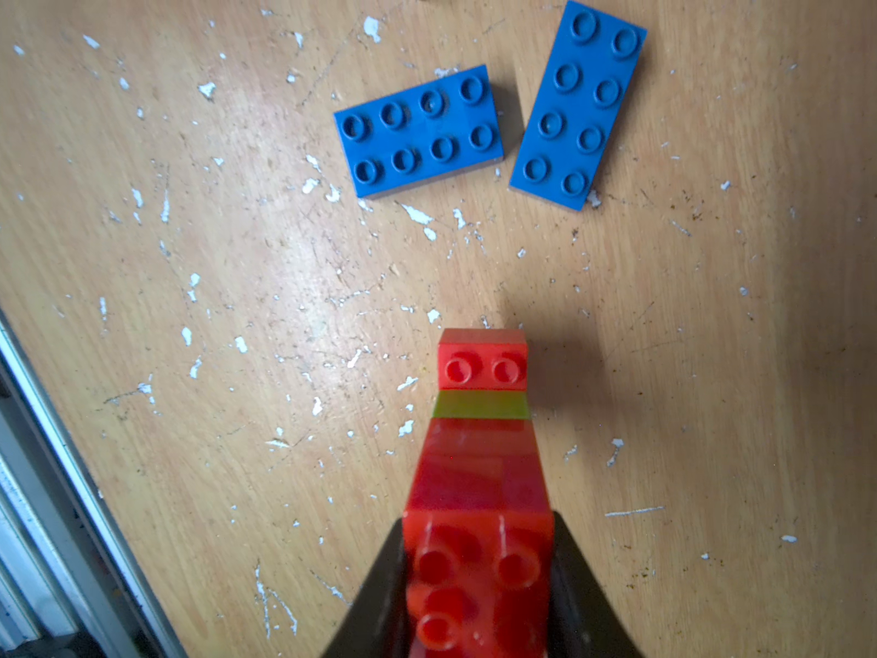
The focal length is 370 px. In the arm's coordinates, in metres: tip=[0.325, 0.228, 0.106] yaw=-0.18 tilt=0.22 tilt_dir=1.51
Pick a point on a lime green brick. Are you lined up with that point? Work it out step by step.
Lime green brick: pixel (496, 405)
Where the gripper would land: (467, 536)
Offset right in the picture ≈ 0.008 m
Offset up in the picture ≈ 0.022 m
Picture right, in the arm's axes = (cos(yaw), sin(yaw)) = (cos(-0.18), sin(-0.18)) = (0.984, -0.179)
Picture up, in the arm's axes = (-sin(yaw), cos(yaw)) = (0.179, 0.984)
Move = offset right × picture right + offset up × picture up = 0.008 × (0.984, -0.179) + 0.022 × (0.179, 0.984) = (0.012, 0.020) m
Goal = tip + move = (0.325, 0.228) + (0.012, 0.020) = (0.337, 0.248) m
Length of the move = √(0.012² + 0.020²) = 0.023 m
Lined up (within 0.02 m)? 0.023 ≥ 0.02, so no
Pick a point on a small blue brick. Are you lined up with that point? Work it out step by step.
Small blue brick: pixel (598, 44)
Where the gripper would land: (467, 536)
Offset right in the picture ≈ 0.045 m
Offset up in the picture ≈ 0.133 m
Picture right, in the arm's axes = (cos(yaw), sin(yaw)) = (cos(-0.18), sin(-0.18)) = (0.984, -0.179)
Picture up, in the arm's axes = (-sin(yaw), cos(yaw)) = (0.179, 0.984)
Move = offset right × picture right + offset up × picture up = 0.045 × (0.984, -0.179) + 0.133 × (0.179, 0.984) = (0.068, 0.123) m
Goal = tip + move = (0.325, 0.228) + (0.068, 0.123) = (0.393, 0.351) m
Length of the move = √(0.068² + 0.123²) = 0.141 m
Lined up (within 0.02 m)? 0.141 ≥ 0.02, so no
